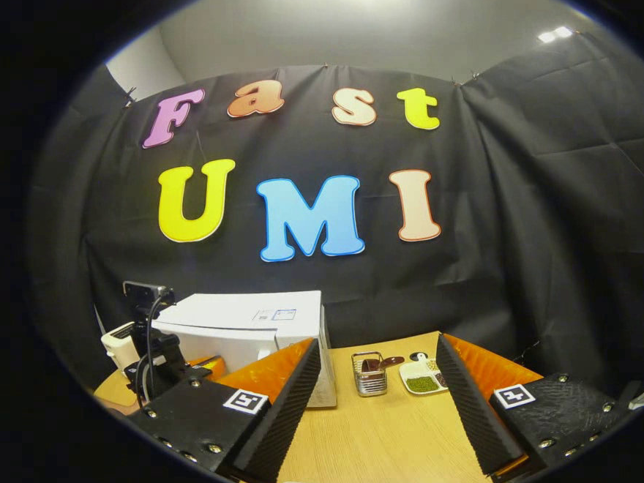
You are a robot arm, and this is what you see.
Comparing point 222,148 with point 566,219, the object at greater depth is point 222,148.
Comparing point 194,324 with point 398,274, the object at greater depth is point 398,274.
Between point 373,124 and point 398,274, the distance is 0.664 m.
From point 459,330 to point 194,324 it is 0.860 m.
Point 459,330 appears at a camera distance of 0.716 m.
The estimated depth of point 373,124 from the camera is 0.805 m.
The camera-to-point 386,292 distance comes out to 0.745 m.
